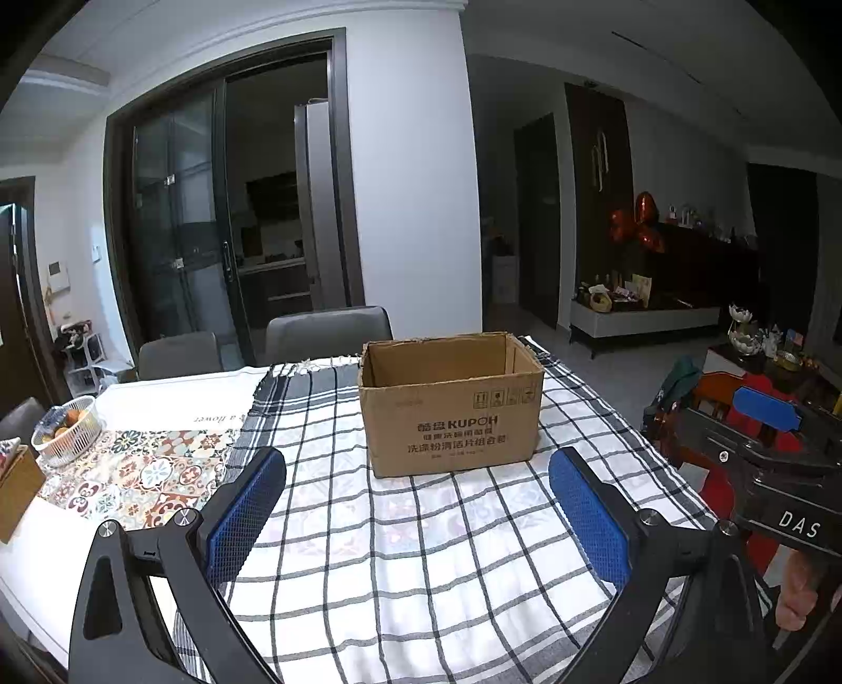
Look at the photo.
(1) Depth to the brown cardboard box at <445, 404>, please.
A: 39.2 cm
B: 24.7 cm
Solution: A
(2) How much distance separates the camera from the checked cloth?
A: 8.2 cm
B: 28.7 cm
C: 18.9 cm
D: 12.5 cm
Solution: B
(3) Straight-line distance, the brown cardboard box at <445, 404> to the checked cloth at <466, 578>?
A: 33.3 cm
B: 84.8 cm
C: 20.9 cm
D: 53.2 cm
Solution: C
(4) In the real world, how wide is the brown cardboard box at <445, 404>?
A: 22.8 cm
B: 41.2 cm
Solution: A
